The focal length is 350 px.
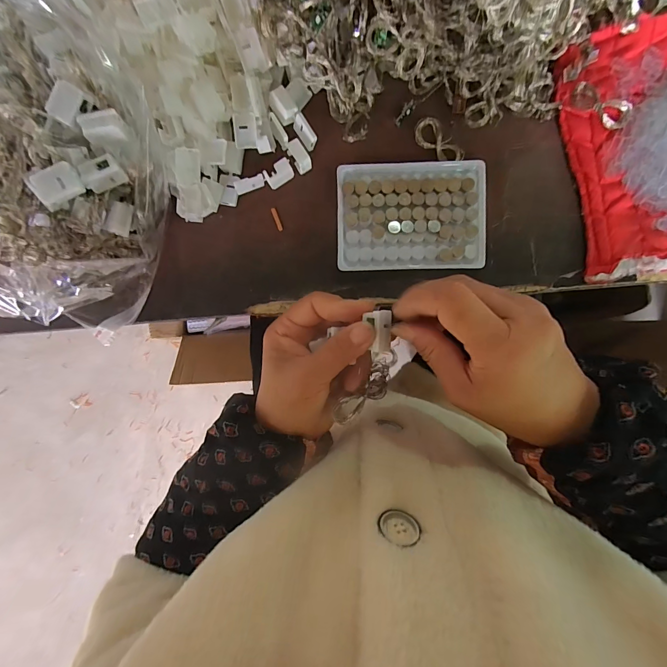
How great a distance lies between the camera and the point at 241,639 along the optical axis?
0.534 ft

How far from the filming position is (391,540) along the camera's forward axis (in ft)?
0.624

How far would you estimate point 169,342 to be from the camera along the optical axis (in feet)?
3.486

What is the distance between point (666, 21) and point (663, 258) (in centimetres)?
19.7

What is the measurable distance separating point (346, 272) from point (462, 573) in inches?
9.23

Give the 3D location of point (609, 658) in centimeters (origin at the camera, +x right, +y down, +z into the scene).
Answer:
(11.5, 13.5, 14.4)

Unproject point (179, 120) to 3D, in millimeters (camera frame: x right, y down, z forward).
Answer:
(-129, -179, 290)

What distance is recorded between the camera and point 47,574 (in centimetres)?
112.7

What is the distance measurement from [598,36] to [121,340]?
119.6cm

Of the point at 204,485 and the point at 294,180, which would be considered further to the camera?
the point at 294,180

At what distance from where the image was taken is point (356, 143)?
319 millimetres

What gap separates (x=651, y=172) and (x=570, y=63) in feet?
0.381

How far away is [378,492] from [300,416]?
7.0 centimetres

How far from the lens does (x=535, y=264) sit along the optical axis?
0.312 meters

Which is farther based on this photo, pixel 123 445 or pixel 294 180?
pixel 123 445

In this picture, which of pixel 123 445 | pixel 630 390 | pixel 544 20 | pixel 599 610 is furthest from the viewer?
pixel 123 445

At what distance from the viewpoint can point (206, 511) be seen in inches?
10.57

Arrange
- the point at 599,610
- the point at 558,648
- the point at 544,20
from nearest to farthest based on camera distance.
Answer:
the point at 558,648, the point at 599,610, the point at 544,20

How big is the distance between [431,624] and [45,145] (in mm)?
367

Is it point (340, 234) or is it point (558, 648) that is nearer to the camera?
point (558, 648)

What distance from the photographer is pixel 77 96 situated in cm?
23.5

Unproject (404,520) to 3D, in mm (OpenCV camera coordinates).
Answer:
(42, 110, 204)

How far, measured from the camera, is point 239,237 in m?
0.331
